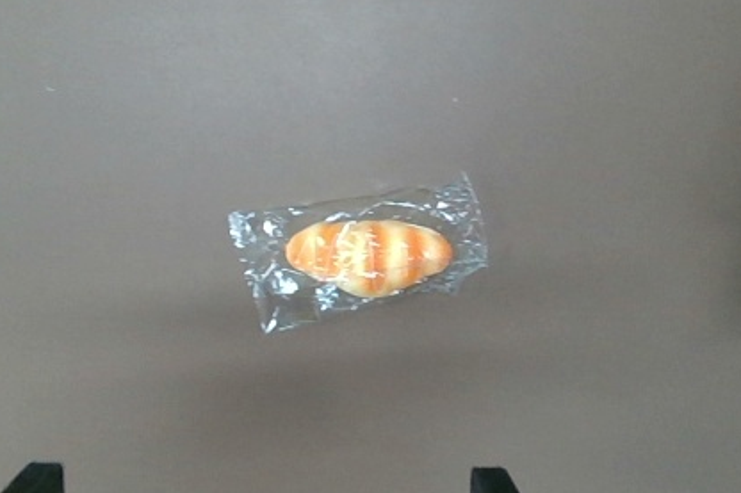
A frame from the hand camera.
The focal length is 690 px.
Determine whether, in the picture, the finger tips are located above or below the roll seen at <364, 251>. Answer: Below.
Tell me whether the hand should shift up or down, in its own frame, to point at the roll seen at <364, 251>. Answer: Down.
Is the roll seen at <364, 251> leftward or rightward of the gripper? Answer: Right.
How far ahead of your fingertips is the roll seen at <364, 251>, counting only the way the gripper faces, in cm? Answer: 40.0 cm.
